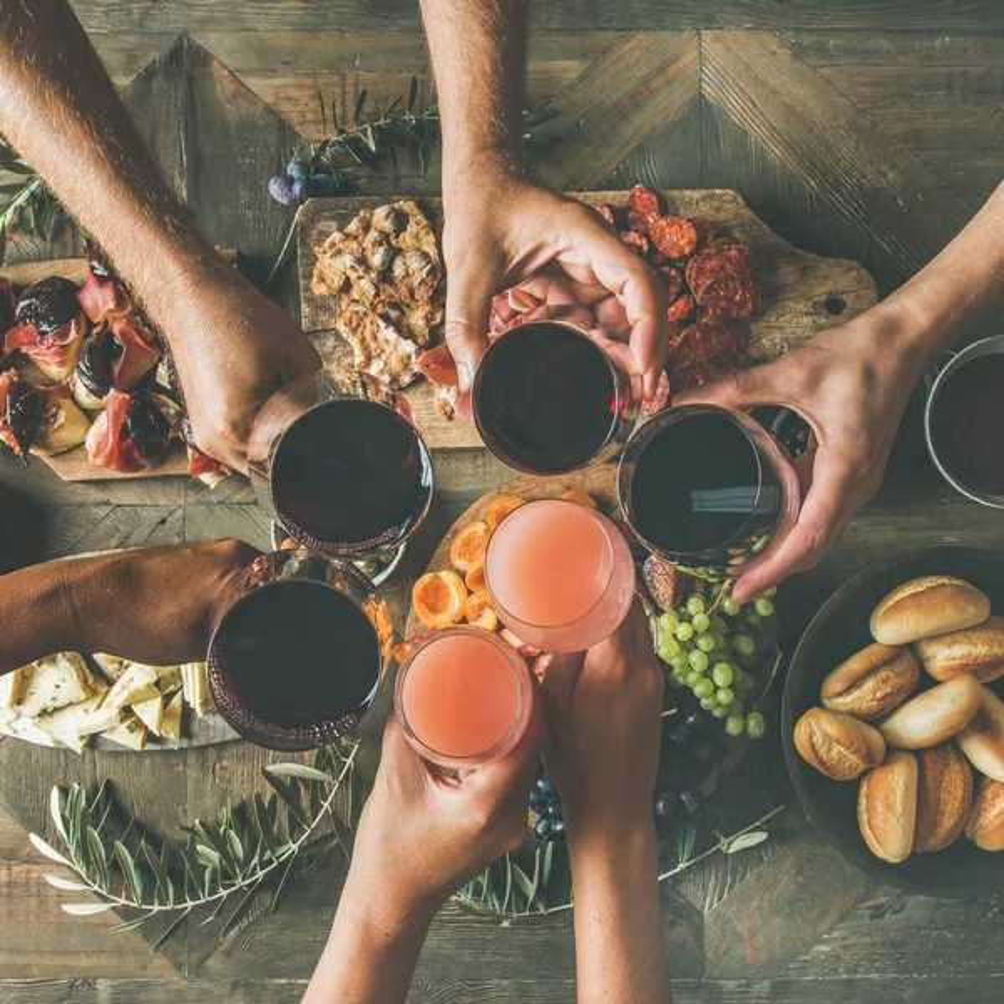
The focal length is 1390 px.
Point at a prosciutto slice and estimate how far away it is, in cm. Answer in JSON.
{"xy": [112, 437], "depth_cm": 98.6}
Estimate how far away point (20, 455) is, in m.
1.003
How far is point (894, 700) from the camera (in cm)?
92.5
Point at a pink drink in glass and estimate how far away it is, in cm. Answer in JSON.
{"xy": [559, 574], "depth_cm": 84.8}
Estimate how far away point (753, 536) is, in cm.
81.5
